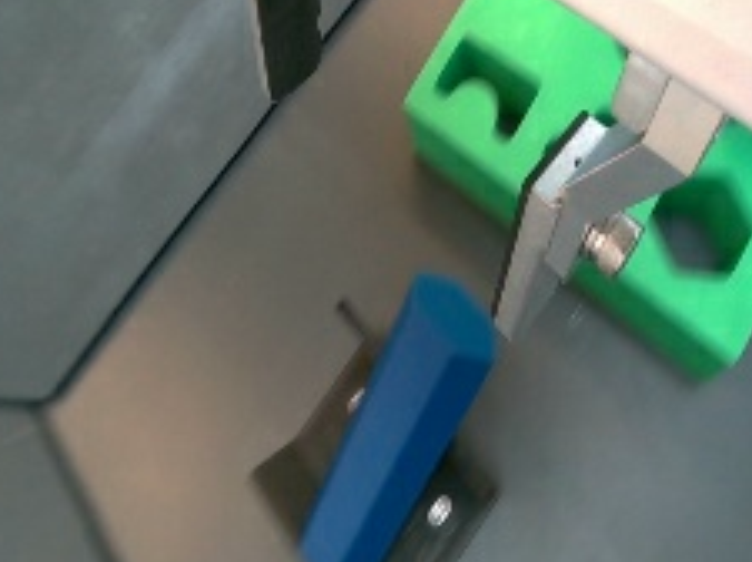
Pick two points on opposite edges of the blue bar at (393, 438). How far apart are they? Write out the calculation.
Real size ~ 4.8 cm
Opposite edges: (352, 420), (441, 459)
Apparent size = sqrt((441 - 352)**2 + (459 - 420)**2) = 97 px
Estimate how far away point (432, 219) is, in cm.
38.7
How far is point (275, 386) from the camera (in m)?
0.385
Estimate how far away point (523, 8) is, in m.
0.354
